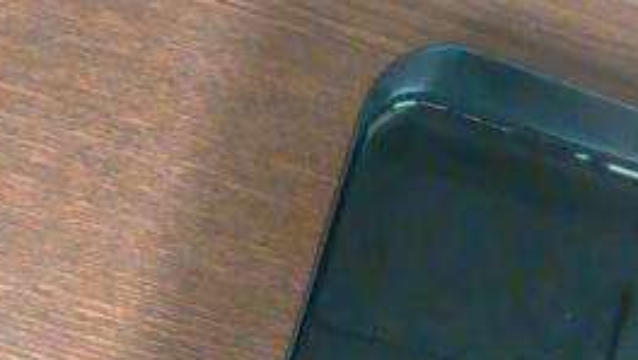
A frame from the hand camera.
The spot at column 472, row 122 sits 26.2 cm from the camera.
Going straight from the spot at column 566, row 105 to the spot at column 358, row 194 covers 6.7 cm.
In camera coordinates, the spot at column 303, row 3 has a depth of 26.3 cm.
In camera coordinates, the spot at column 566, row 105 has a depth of 23.7 cm.
